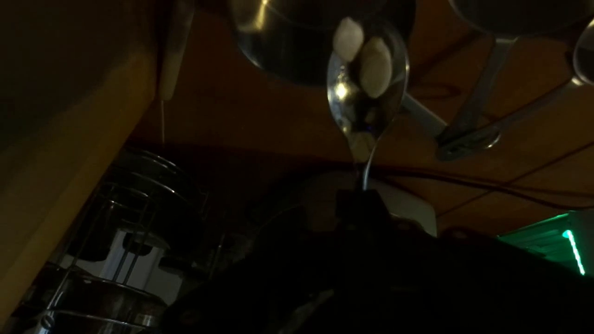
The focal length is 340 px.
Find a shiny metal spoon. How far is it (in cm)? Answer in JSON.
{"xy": [364, 115], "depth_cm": 14.8}
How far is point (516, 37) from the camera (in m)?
0.153
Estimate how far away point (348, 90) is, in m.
0.147
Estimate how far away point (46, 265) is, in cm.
28.2
